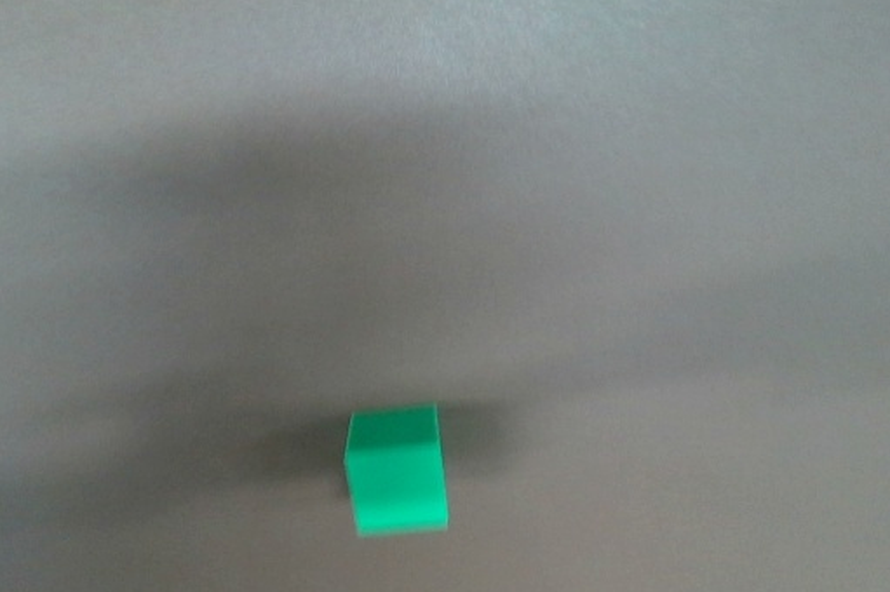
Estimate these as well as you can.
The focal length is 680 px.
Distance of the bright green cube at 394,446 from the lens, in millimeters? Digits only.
240

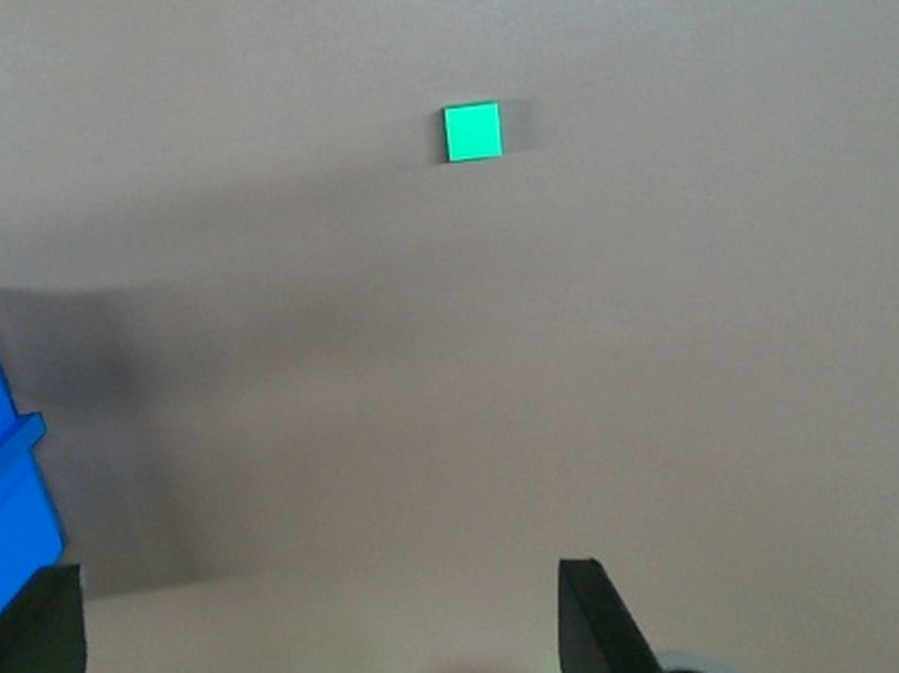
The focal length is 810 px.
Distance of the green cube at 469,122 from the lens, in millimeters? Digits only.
540

